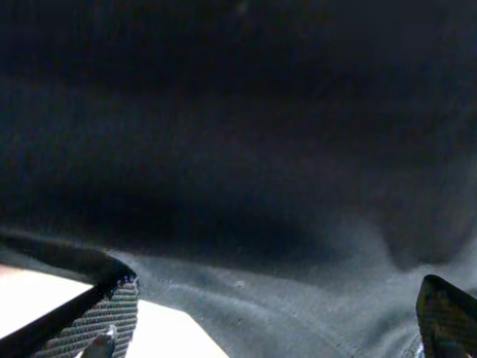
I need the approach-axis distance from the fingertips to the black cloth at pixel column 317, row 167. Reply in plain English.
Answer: That'd be 3.1 cm.
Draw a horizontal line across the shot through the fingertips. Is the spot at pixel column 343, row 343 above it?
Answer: No.
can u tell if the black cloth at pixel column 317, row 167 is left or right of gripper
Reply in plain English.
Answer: From what I can see, right.
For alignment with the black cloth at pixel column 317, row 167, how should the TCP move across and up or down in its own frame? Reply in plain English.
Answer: Shift 1.6 cm right and 2.5 cm up.
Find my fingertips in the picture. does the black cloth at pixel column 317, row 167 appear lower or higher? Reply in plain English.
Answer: The black cloth at pixel column 317, row 167 is higher in the picture.
